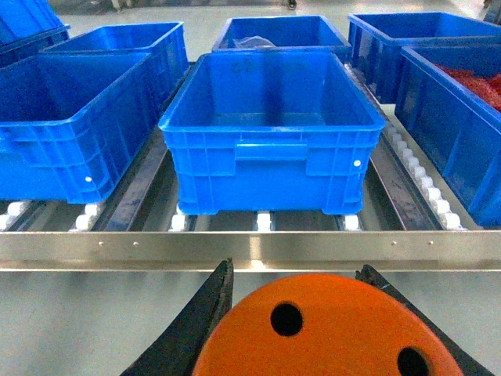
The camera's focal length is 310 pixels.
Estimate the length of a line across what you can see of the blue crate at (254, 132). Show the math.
Real span ≈ 30.4 cm
Endpoints: (164, 133), (380, 132)
Apparent span = sqrt((380 - 164)^2 + (133 - 132)^2) = 216 px
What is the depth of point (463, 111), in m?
0.535
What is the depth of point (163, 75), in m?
0.937
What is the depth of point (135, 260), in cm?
52.5
